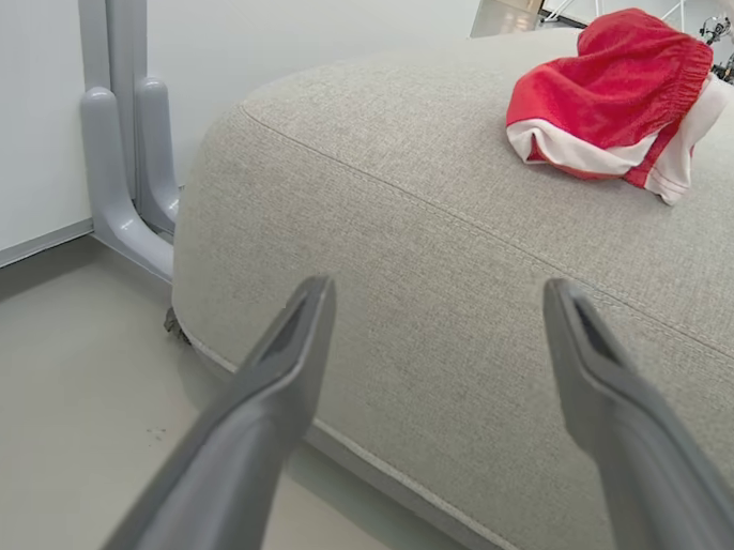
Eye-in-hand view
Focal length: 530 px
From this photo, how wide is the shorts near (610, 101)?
124 mm
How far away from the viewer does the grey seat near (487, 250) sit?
332 mm
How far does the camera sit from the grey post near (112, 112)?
572 mm
